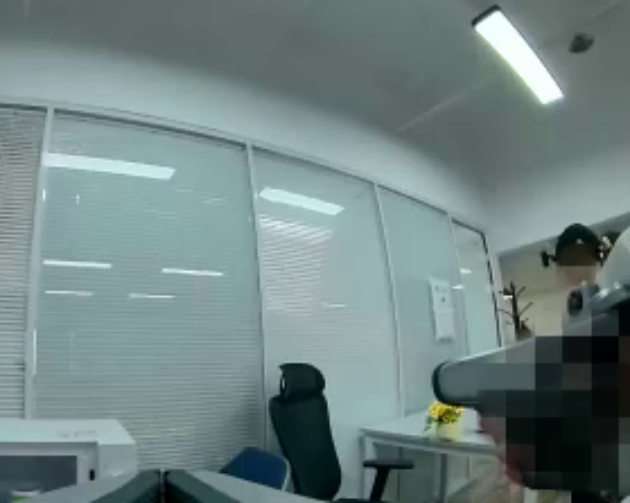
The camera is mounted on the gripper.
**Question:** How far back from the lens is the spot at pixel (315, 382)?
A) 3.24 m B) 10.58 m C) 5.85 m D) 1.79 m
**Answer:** D

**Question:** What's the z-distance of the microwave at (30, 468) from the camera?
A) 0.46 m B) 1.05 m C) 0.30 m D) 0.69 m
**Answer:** A

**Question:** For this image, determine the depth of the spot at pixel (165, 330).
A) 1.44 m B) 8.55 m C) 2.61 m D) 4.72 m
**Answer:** A

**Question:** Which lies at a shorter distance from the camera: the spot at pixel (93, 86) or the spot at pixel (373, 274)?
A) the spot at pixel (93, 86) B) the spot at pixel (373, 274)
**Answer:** A

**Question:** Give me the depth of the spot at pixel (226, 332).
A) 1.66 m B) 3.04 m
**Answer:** A

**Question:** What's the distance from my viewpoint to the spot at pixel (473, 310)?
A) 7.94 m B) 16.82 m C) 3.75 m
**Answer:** C

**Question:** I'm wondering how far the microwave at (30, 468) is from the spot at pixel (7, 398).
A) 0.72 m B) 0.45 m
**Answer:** A

